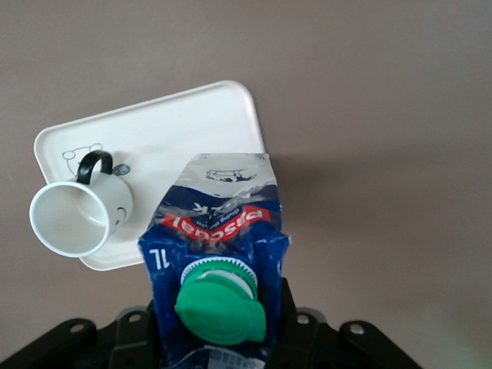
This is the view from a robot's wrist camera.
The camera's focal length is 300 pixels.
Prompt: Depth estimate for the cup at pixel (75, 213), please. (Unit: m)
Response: The cup at pixel (75, 213) sits about 0.420 m away.

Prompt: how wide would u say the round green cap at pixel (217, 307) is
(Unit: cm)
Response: Just about 2.9 cm.

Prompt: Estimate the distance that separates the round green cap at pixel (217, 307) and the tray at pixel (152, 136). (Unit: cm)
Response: The distance is about 34.6 cm.

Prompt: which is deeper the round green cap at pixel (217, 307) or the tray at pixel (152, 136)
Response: The tray, by depth.

